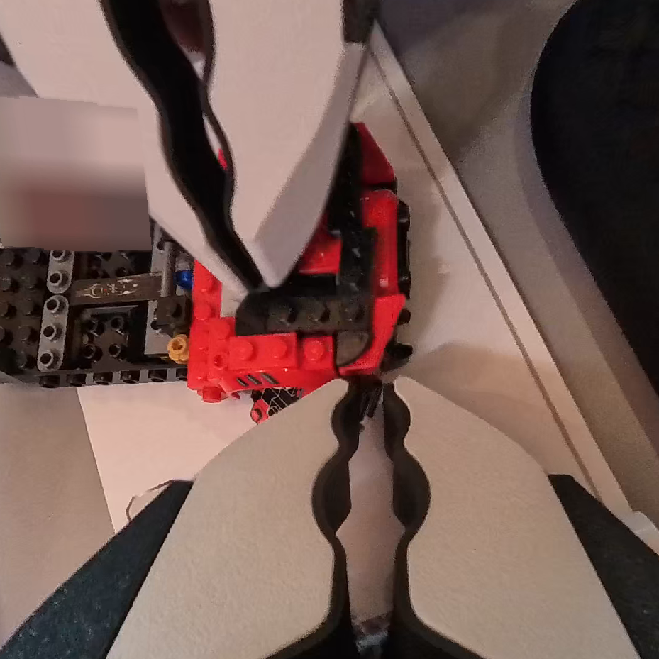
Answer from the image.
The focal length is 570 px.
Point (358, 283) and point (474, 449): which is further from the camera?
point (358, 283)

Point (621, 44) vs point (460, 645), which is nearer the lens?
point (460, 645)

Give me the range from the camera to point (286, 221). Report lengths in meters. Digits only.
0.120

